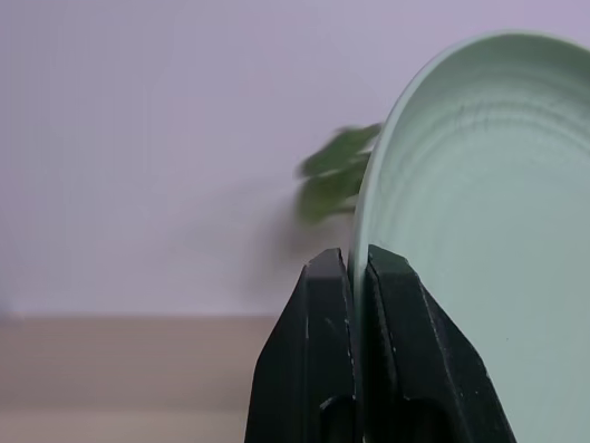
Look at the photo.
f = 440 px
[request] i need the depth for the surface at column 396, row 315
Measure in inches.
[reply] 2.7 in
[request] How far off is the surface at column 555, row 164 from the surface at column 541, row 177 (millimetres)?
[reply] 11 mm
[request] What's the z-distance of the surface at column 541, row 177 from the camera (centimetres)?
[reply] 15.0 cm
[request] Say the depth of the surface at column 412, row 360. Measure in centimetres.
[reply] 6.4 cm
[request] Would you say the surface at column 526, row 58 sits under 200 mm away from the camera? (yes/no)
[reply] yes
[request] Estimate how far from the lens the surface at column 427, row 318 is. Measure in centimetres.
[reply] 6.9 cm
